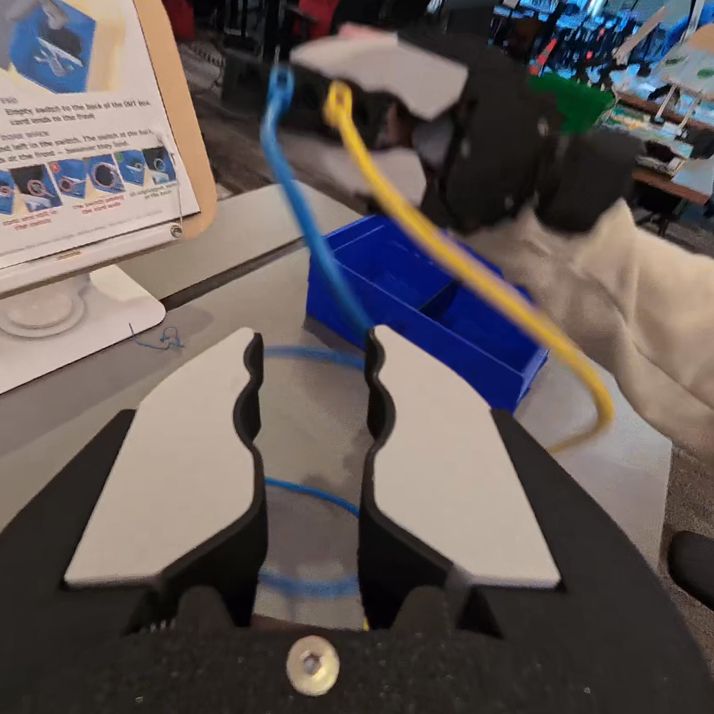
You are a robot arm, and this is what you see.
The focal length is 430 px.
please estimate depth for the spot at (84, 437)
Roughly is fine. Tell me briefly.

The range from the camera to the spot at (84, 437) is 0.37 m.

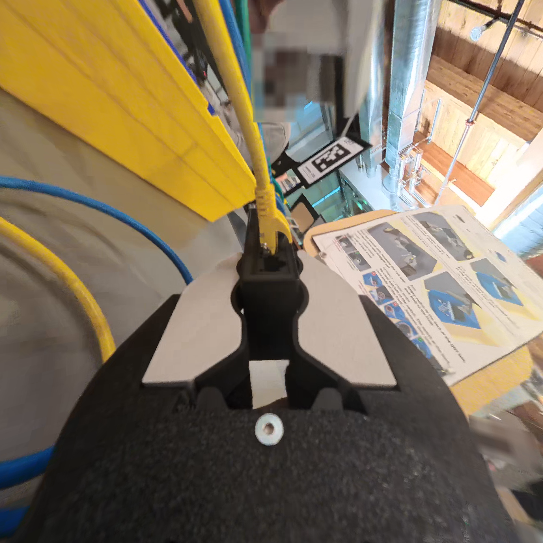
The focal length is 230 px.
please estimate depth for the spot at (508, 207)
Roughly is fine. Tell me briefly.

The range from the camera to the spot at (508, 207) is 2.66 m.

